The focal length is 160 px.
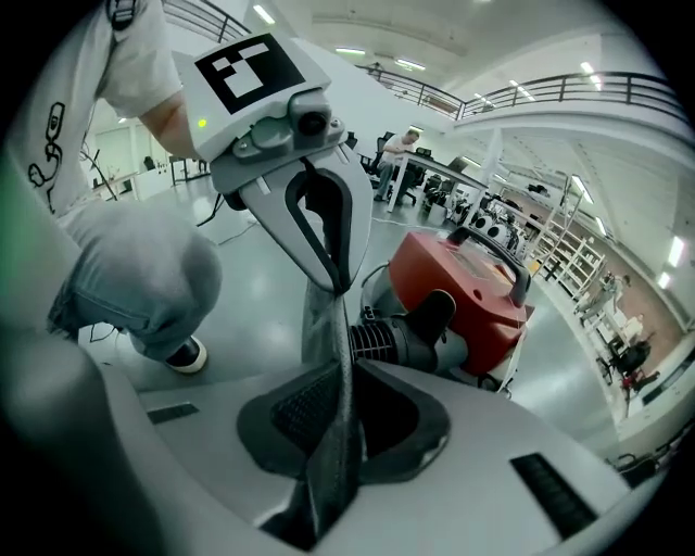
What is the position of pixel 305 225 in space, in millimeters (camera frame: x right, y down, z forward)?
(-30, -39, 113)

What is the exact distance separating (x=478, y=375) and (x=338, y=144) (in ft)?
0.882

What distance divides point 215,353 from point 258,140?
22.63 inches

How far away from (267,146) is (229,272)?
0.771 metres

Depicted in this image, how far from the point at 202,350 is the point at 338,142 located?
588 millimetres

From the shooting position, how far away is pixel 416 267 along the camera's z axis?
18.0 centimetres

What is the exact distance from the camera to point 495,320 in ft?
0.392

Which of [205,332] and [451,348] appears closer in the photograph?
[451,348]

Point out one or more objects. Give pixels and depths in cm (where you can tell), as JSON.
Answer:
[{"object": "red vacuum cleaner", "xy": [468, 288], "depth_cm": 13.2}, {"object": "shoe", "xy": [190, 356]}, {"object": "dust bag", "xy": [327, 336]}]

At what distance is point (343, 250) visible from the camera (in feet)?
0.418

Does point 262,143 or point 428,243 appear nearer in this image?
point 262,143

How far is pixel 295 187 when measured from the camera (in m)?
0.111

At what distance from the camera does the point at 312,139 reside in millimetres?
99

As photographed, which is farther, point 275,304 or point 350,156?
point 275,304

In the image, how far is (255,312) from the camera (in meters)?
0.556

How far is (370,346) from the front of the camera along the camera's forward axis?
12.8 centimetres

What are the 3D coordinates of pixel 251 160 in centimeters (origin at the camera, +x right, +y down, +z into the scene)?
(-6.8, -8.5, 9.2)

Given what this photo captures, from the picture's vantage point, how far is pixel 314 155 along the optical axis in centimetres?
10.9
